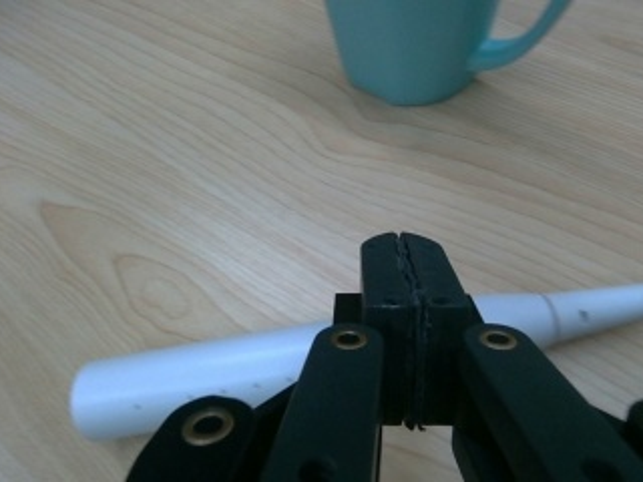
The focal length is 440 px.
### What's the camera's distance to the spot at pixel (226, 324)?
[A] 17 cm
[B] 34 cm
A

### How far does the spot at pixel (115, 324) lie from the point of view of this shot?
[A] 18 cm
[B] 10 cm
A

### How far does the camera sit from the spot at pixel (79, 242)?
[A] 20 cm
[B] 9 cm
A

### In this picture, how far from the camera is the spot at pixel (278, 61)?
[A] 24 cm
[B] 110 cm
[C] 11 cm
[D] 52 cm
A

